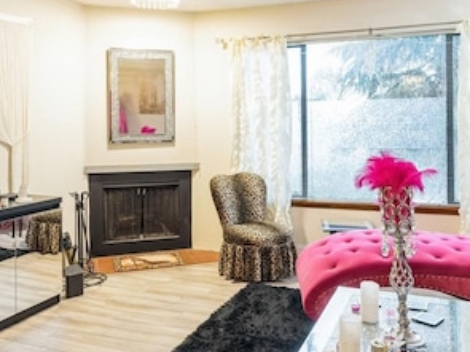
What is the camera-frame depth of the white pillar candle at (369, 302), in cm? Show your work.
Opposite edges: (369, 280), (369, 324)
True size parallel to the image plane ≈ 20.6 cm
Size in the image = 324 - 280 = 44 px
Focal length ≈ 470 px
Distance = focal length · true size / size in the image = 470 · 20.6 / 44 = 220.0 cm
